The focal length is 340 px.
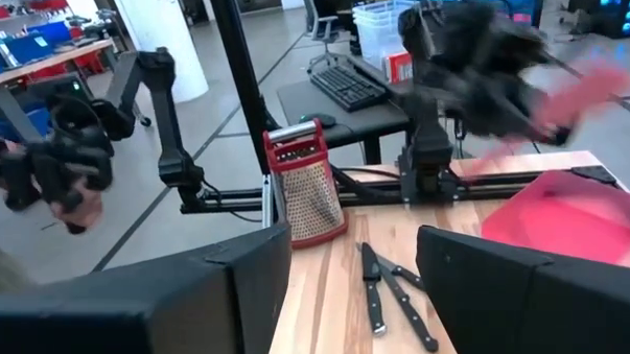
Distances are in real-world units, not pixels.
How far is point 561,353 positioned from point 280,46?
5.50 m

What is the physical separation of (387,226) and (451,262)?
0.68 m

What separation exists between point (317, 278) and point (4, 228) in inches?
128.55

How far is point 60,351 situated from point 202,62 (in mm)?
6137

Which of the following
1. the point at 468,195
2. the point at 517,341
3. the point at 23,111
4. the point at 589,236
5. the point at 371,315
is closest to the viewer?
the point at 517,341

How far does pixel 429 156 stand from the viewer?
716 mm

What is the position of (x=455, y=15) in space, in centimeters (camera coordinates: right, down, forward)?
(16.4, -18.9, 39.3)

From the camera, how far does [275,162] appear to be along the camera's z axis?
642 mm

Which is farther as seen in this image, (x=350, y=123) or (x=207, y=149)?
(x=207, y=149)

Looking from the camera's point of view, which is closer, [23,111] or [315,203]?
[315,203]

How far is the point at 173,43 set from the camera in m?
4.23

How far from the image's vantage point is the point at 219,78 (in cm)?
532.3

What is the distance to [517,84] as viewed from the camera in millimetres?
360

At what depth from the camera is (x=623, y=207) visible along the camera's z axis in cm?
62.2

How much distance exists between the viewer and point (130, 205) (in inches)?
106.95

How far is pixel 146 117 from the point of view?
4.21 m

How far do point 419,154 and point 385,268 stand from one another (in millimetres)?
255

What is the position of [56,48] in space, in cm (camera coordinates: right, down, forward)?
(-263.1, -131.1, 349.1)

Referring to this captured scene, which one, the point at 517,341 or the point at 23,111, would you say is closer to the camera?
the point at 517,341

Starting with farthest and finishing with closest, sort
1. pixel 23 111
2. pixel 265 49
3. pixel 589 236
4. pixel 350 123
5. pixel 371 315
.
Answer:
pixel 265 49, pixel 23 111, pixel 350 123, pixel 589 236, pixel 371 315

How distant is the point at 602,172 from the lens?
72.9cm

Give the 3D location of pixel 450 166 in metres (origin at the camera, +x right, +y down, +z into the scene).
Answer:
(0.363, -0.028, 0.895)

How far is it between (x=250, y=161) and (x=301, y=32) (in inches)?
130.19
